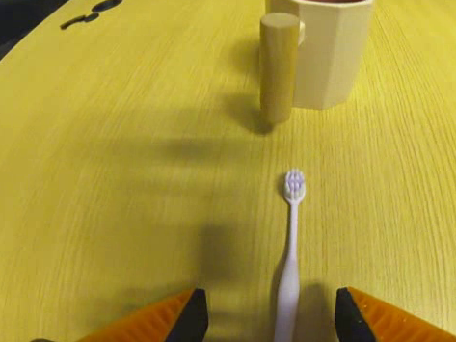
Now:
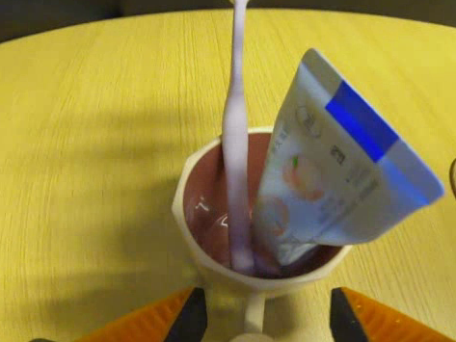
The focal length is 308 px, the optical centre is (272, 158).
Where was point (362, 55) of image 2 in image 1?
[426, 8]
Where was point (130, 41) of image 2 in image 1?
out of view
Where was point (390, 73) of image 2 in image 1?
[448, 21]
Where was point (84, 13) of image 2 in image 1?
out of view
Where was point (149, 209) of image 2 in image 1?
[240, 55]
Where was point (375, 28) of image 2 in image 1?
out of view
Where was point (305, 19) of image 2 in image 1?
out of view
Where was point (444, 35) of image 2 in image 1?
out of view
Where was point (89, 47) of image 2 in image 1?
out of view
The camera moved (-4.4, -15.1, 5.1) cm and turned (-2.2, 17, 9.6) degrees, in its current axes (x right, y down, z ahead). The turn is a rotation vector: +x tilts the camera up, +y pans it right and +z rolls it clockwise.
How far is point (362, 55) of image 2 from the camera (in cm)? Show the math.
Same point in image 1: (426, 8)
Lens distortion: too large to triangulate
Depth by eye: about 35.5 cm
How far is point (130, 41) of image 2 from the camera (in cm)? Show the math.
Same point in image 1: out of view, so can't triangulate
Depth by eye: about 30.7 cm
